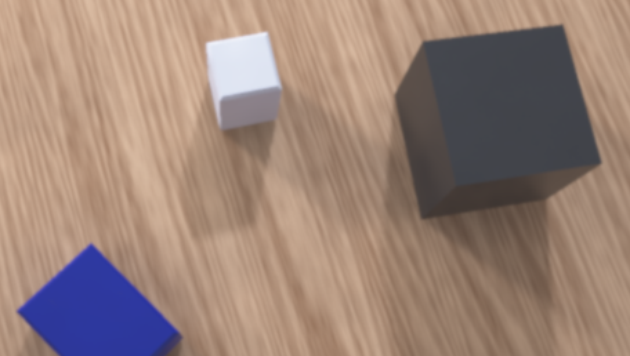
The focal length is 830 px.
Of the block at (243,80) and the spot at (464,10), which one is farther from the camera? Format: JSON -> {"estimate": "spot at (464,10)"}
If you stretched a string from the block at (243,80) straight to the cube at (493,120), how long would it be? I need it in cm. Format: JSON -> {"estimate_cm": 9.8}
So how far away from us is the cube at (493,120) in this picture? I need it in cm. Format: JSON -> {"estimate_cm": 31.0}
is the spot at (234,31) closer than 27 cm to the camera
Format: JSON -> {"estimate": false}
